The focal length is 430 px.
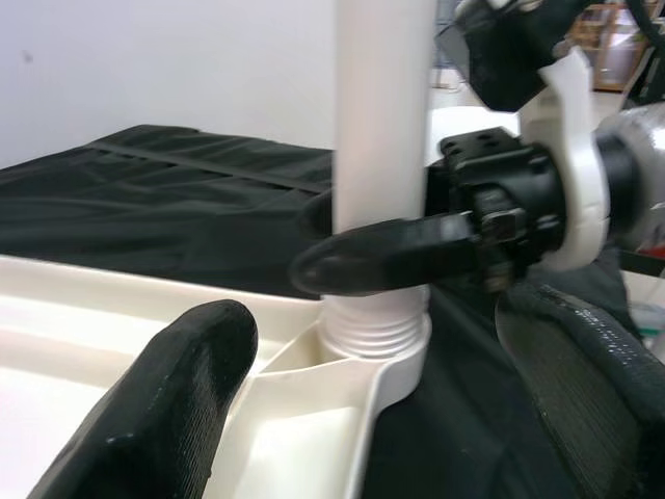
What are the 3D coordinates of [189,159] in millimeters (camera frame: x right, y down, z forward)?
(-190, -112, 516)

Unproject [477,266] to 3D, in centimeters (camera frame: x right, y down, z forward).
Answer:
(5.1, 0.6, 16.6)

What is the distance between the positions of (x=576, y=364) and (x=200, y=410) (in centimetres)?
6.3

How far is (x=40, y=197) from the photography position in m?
0.42

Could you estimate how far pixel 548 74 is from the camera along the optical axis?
0.502 feet

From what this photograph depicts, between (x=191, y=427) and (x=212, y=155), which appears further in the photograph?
(x=212, y=155)

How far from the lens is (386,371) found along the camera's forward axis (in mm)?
195

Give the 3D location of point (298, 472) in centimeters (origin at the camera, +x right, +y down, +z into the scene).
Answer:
(-1.8, 8.7, 16.7)

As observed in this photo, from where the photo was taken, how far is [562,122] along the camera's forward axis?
157 millimetres

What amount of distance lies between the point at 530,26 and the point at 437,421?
16.8cm

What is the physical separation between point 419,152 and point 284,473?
0.451ft

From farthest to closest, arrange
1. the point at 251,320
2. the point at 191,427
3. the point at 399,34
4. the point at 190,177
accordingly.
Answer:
the point at 190,177
the point at 399,34
the point at 251,320
the point at 191,427

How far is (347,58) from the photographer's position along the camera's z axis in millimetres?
159

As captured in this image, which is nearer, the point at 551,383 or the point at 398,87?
the point at 551,383

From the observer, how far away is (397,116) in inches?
6.31

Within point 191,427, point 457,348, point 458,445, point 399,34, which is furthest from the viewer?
point 457,348

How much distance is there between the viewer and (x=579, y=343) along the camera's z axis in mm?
71

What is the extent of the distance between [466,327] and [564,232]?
10.7 centimetres

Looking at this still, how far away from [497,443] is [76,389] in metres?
0.21

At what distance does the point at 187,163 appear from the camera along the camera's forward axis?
0.50m

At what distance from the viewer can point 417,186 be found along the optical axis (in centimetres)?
17.5

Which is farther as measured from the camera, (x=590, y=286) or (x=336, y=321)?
(x=590, y=286)

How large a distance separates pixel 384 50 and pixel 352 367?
0.431 ft
